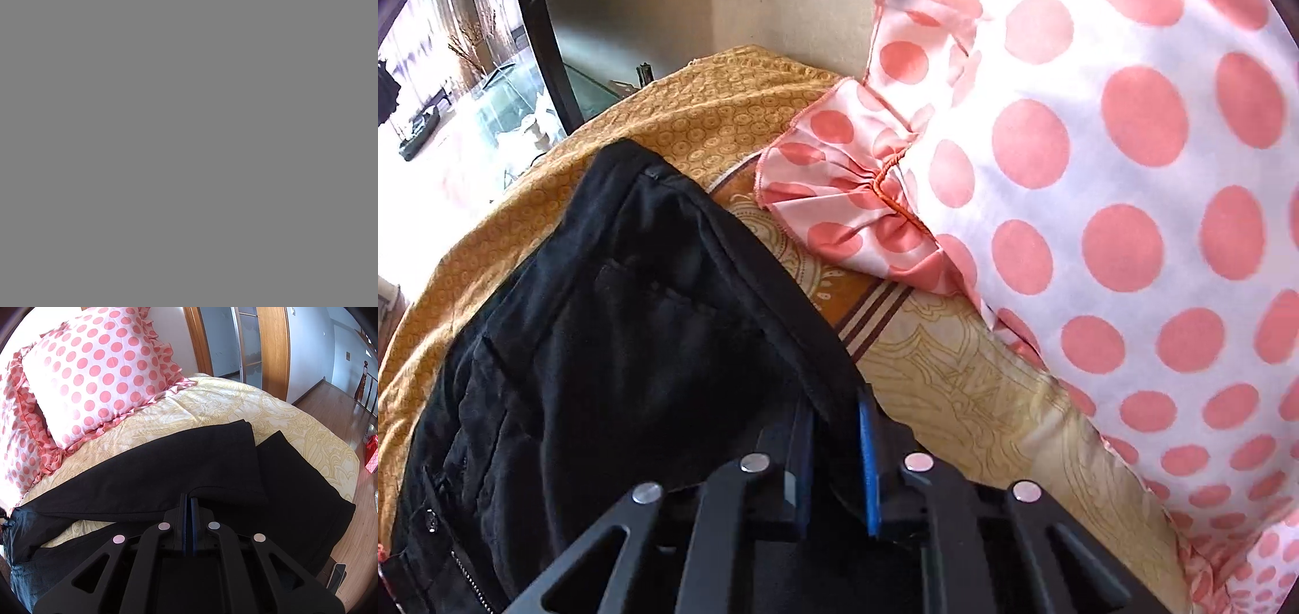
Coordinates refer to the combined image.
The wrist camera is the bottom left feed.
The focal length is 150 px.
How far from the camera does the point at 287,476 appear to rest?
0.446 feet

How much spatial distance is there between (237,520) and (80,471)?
278 millimetres

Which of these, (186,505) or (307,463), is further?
(307,463)

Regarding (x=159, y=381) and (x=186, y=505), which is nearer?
(x=186, y=505)

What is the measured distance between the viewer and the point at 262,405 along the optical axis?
0.245 meters

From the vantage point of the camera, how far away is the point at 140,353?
0.277 metres

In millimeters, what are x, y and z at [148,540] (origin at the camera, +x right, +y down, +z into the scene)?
(-19, 38, 61)

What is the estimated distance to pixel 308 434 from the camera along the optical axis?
7.07 inches

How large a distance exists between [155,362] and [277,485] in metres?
0.390

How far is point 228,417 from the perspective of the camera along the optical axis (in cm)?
23.3

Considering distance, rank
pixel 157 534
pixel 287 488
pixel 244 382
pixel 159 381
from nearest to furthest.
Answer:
pixel 157 534, pixel 287 488, pixel 159 381, pixel 244 382

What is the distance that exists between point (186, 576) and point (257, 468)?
122 millimetres

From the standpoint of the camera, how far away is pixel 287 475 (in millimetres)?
136

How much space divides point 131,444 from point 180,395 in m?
0.180

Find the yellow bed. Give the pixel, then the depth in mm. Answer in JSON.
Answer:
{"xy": [271, 411], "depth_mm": 231}

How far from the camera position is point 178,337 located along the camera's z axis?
1.372ft

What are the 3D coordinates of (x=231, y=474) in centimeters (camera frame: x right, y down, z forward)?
(4.2, 1.3, 13.9)

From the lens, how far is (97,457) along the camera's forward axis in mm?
242
